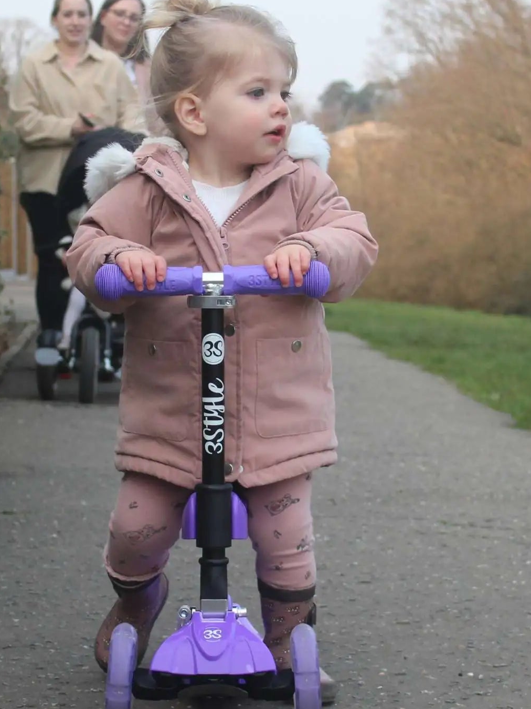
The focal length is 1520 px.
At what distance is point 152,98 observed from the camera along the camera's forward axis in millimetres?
3762

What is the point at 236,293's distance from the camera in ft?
10.9

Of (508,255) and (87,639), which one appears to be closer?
(87,639)

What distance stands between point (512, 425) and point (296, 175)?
5638 mm

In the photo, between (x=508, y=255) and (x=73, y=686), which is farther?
(x=508, y=255)

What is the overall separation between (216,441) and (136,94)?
6299 mm

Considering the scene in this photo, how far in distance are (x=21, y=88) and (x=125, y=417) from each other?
6213 mm

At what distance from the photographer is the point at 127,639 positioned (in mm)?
3468

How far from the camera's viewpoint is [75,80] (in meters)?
9.37

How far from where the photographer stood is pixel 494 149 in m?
32.4

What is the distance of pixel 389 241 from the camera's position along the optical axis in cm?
3191

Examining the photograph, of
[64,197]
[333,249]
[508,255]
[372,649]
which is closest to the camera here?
[333,249]

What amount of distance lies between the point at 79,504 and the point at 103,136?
2663 millimetres

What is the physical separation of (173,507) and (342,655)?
0.82m

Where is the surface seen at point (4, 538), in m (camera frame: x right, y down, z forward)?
(-0.94, 0.66, 5.46)

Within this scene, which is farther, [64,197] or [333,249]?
[64,197]

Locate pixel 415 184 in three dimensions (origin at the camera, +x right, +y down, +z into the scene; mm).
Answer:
(3203, -3631, 32510)

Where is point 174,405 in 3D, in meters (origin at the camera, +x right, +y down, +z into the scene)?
(-0.21, 0.12, 3.53)

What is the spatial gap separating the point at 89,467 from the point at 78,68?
341 cm

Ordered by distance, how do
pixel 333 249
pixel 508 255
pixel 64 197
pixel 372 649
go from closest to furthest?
pixel 333 249 → pixel 372 649 → pixel 64 197 → pixel 508 255

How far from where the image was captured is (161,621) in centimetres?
442

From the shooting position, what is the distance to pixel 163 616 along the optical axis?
4480 millimetres

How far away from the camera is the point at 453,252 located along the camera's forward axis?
3022 centimetres
